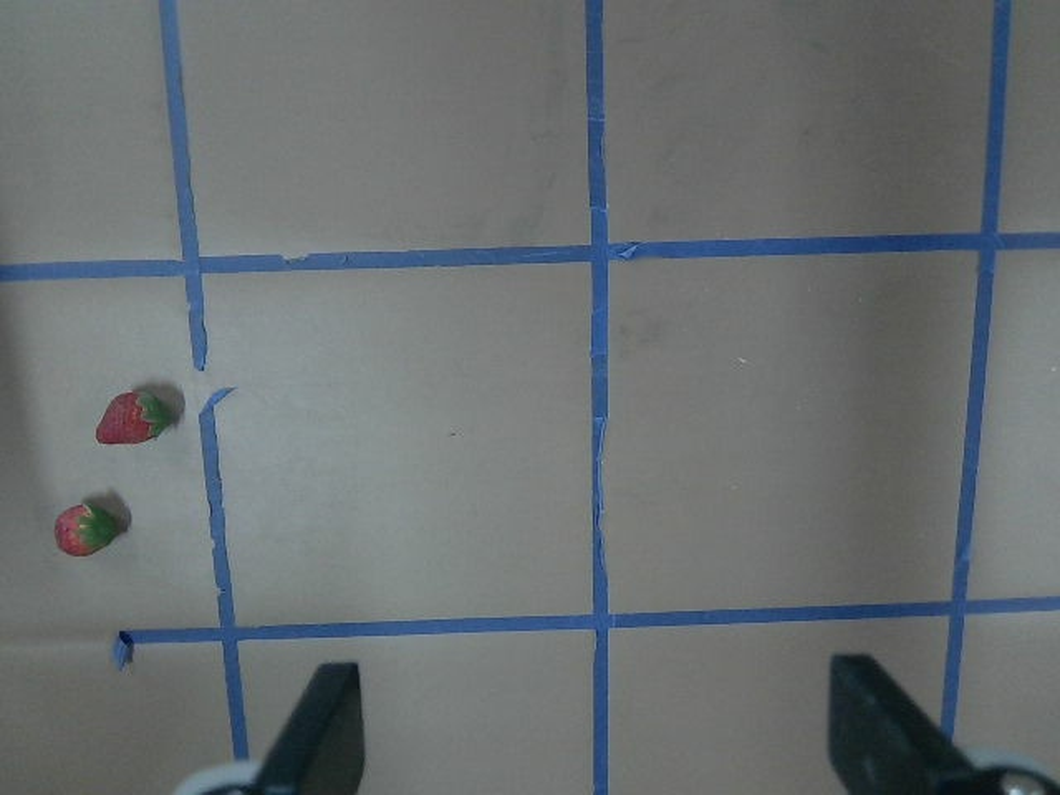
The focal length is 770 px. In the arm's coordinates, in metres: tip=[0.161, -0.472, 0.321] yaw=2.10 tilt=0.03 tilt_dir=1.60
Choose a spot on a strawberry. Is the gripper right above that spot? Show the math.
Strawberry: pixel (134, 418)
Where the gripper would land: (545, 431)
Offset right in the image ≈ -0.240 m
Offset up in the image ≈ 0.019 m
Image right, in the arm's axes = (cos(yaw), sin(yaw)) = (cos(2.10), sin(2.10)) = (-0.505, 0.863)
Image up, in the arm's axes = (-sin(yaw), cos(yaw)) = (-0.863, -0.505)
Move = offset right × image right + offset up × image up = -0.240 × (-0.505, 0.863) + 0.019 × (-0.863, -0.505) = (0.105, -0.217) m
Goal = tip + move = (0.161, -0.472) + (0.105, -0.217) = (0.266, -0.689) m
Distance to move = √(0.105² + (-0.217)²) = 0.241 m
Lined up (within 0.02 m)? 0.241 ≥ 0.02, so no
